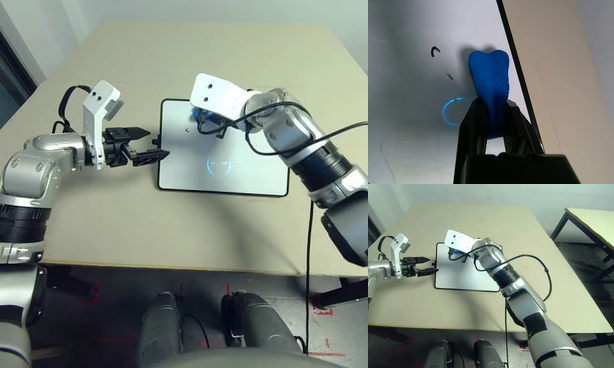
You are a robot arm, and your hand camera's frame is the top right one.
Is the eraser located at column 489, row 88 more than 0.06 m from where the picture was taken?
yes
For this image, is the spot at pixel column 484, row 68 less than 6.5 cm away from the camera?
no
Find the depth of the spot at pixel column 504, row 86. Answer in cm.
~12 cm
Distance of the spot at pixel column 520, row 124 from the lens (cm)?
~9 cm
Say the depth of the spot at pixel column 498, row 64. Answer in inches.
~5 in
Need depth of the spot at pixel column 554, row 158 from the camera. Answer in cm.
~7 cm
